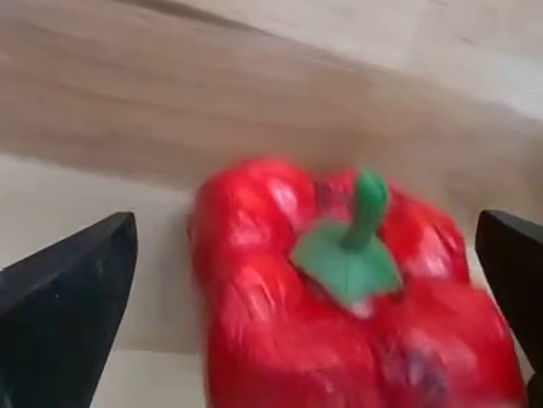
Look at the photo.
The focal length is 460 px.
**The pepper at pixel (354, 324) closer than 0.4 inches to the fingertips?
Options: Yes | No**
No

